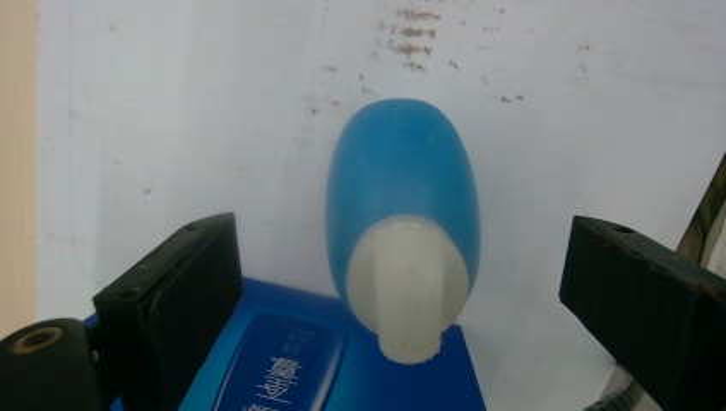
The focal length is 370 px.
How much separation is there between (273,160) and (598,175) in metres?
0.245

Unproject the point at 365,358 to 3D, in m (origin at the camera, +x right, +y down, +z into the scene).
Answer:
(0.002, 0.100, 0.243)

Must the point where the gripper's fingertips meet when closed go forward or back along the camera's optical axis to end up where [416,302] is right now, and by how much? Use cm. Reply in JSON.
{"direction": "back", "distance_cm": 2.2}

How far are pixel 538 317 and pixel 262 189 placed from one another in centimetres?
24.8

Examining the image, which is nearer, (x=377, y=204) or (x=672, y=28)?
(x=377, y=204)

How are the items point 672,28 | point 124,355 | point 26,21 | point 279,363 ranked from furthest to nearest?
point 26,21 → point 672,28 → point 279,363 → point 124,355

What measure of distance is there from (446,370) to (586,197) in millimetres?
166

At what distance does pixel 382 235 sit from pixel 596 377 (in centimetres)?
32.6

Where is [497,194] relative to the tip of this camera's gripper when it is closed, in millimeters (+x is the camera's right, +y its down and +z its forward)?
(92, -17, 169)

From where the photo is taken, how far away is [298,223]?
29.6 centimetres

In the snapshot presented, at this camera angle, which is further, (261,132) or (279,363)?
(261,132)

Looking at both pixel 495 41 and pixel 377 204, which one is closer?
pixel 377 204

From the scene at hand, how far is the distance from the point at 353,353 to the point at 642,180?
246mm

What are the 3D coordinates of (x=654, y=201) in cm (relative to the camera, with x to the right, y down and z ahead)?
(22.0, -0.4, 27.8)

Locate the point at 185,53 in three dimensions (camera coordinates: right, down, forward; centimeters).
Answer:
(-12.9, -11.1, 26.9)

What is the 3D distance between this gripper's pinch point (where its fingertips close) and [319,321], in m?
0.181

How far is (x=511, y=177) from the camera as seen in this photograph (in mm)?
279

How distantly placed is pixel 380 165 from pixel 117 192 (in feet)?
0.900

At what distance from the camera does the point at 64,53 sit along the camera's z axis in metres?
0.275

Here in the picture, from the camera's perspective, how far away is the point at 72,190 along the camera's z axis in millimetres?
302

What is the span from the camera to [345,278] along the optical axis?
4.17 inches

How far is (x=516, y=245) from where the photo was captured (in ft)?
0.959

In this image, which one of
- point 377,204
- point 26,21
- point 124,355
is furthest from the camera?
point 26,21

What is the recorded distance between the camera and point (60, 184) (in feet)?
0.986

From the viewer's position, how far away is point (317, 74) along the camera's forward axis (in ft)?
0.875

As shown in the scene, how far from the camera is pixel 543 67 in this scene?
259 millimetres

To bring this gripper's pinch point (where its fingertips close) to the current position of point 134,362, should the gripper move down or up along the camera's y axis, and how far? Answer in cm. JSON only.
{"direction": "down", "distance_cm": 1.9}
